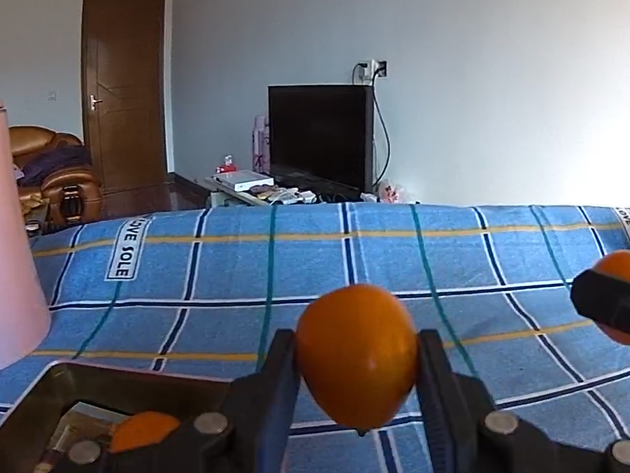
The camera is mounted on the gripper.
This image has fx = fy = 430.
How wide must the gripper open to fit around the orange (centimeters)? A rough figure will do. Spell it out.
Three centimetres

